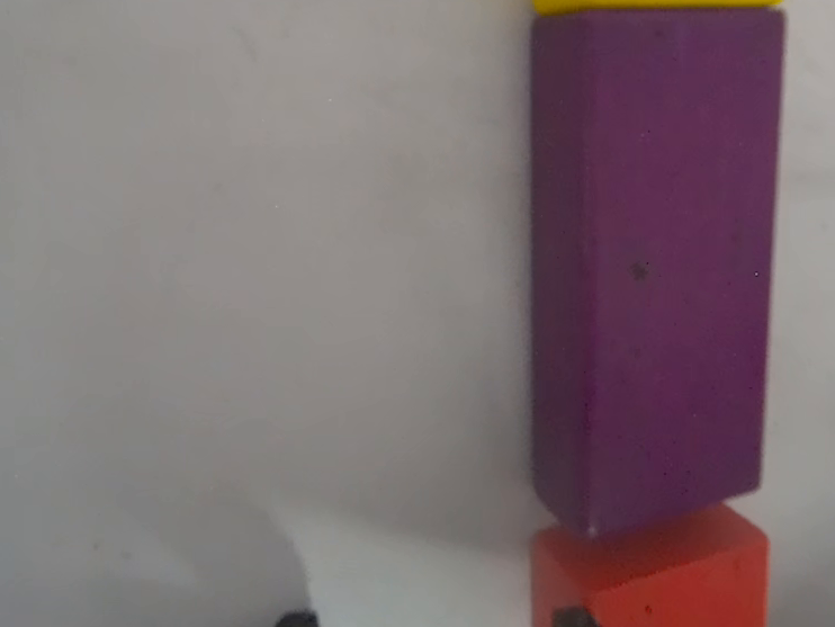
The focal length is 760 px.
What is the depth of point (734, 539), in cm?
10.0
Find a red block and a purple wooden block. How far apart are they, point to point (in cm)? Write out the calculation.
Red block: at (667, 585), depth: about 9.5 cm
Purple wooden block: at (653, 88), depth: about 8.5 cm
Gap across the image: about 5.7 cm
Depth gap = 9.5 - 8.5 = 1.0 cm
Total distance = sqrt(gap across the image^2 + depth gap^2) = sqrt(5.7^2 + 1.0^2) = 5.8 cm
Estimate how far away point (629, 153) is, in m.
0.085
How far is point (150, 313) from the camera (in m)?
0.083
